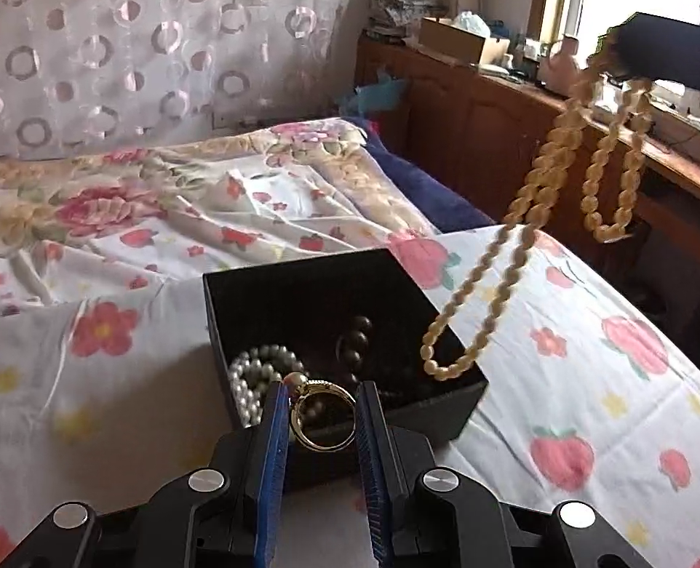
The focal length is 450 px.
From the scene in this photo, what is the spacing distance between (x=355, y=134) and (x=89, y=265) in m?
0.88

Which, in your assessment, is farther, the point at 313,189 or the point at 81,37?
the point at 81,37

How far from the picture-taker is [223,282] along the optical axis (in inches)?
10.49

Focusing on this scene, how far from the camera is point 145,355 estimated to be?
0.28 meters

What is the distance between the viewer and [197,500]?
0.07m

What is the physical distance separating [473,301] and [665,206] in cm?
110.3

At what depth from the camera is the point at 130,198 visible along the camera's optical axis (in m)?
0.96

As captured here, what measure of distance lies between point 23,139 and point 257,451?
2040 mm

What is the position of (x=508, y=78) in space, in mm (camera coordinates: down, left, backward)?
(-793, -623, -1531)

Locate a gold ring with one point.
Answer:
(322,415)

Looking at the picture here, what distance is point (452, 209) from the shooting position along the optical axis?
1.08 m

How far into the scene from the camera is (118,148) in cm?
175.0

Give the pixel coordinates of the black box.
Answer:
(459,397)

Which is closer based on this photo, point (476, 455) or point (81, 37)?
point (476, 455)

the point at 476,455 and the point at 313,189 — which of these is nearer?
the point at 476,455

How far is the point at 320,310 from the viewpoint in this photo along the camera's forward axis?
30.4 cm

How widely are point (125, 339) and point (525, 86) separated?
1.64m

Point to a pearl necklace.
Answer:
(495, 270)

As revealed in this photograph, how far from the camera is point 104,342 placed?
0.914ft

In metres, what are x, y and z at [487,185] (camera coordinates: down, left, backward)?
(-0.377, -0.531, -1.635)
